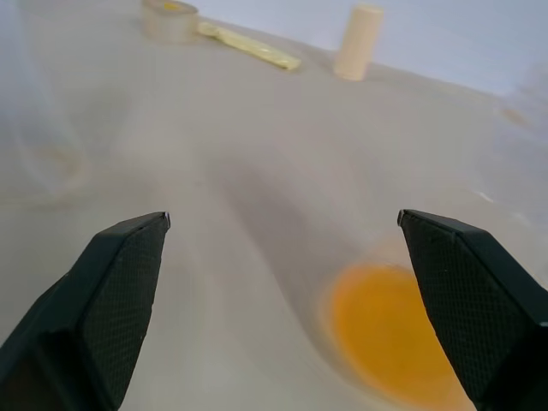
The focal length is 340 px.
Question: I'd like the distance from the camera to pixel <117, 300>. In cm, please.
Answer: about 6.7 centimeters

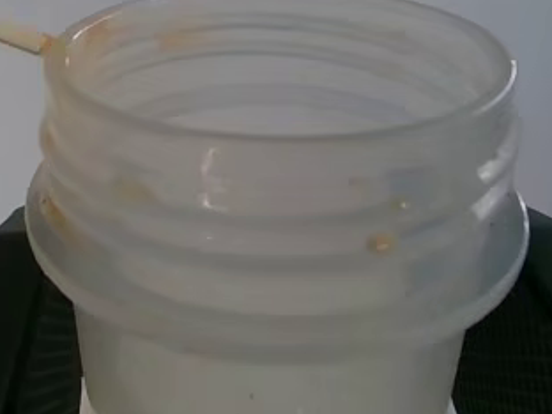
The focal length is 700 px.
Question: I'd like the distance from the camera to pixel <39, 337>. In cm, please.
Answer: about 6.3 centimeters

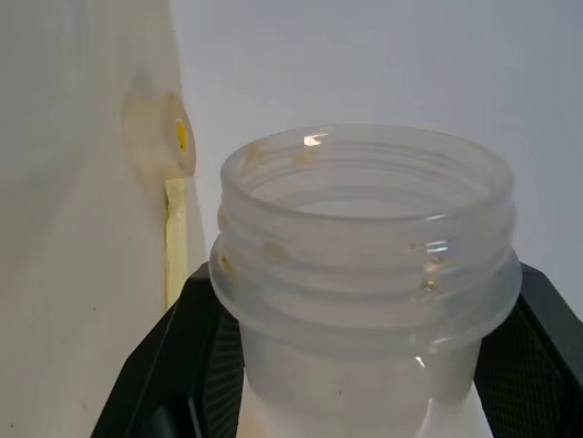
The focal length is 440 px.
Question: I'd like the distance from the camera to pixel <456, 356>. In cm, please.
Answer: about 6.9 centimeters

